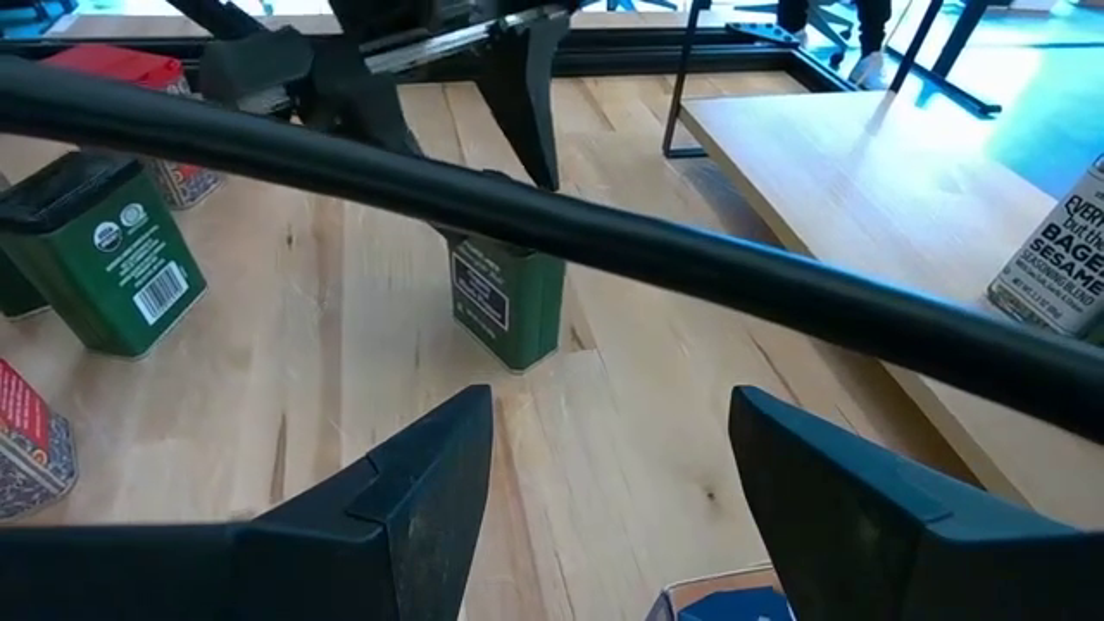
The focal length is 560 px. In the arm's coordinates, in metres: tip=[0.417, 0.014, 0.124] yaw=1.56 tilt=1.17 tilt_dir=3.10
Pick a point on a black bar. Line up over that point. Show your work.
Black bar: at (1022, 368)
Going straight down, the gripper lands: below the image
Error right in the image ≈ 0.022 m
Error up in the image ≈ -0.038 m (measured in the arm's xy plane; from this camera angle, the point appears above the landing spot)
Image right, in the arm's axes = (cos(yaw), sin(yaw)) = (cos(1.56), sin(1.56)) = (0.011, 1.000)
Image up, in the arm's axes = (-sin(yaw), cos(yaw)) = (-1.000, 0.011)
Move = error right * image right + error up * image up = 0.022 * (0.011, 1.000) + (-0.038) * (-1.000, 0.011) = (0.038, 0.022) m
Target = tip + move = (0.417, 0.014) + (0.038, 0.022) = (0.455, 0.036) m
Distance to move = sqrt(0.038^2 + 0.022^2) = 0.044 m
Lined up before moving (within 0.02 m)? 0.044 >= 0.02, so no
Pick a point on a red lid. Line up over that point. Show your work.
Red lid: at (147, 69)
Going straight down, the gripper lands: below the image
Error right in the image ≈ -0.245 m
Error up in the image ≈ 0.256 m
Image right, in the arm's axes = (cos(yaw), sin(yaw)) = (cos(1.56), sin(1.56)) = (0.011, 1.000)
Image up, in the arm's axes = (-sin(yaw), cos(yaw)) = (-1.000, 0.011)
Move = error right * image right + error up * image up = -0.245 * (0.011, 1.000) + 0.256 * (-1.000, 0.011) = (-0.259, -0.242) m
Target = tip + move = (0.417, 0.014) + (-0.259, -0.242) = (0.158, -0.228) m
Distance to move = sqrt((-0.259)^2 + (-0.242)^2) = 0.354 m
Lined up before moving (within 0.02 m)? 0.354 >= 0.02, so no
